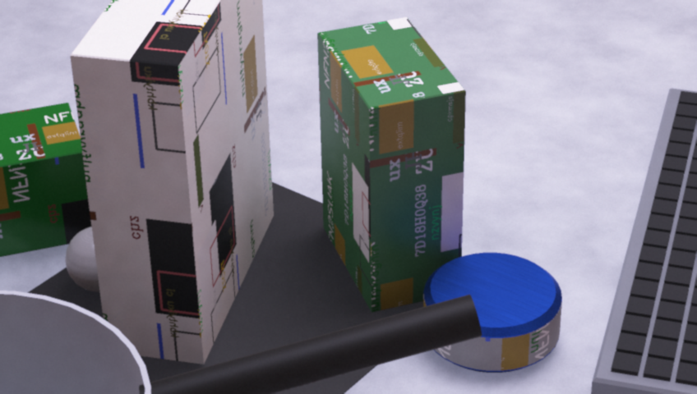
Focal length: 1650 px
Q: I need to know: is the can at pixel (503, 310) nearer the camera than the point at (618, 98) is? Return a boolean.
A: true
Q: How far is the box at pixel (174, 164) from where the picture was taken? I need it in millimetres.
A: about 936 mm
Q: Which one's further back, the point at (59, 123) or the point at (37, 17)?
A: the point at (37, 17)
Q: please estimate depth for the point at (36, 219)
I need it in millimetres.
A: about 1108 mm
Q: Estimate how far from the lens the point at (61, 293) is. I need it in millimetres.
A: about 1079 mm
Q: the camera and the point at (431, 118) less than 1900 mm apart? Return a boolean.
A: true
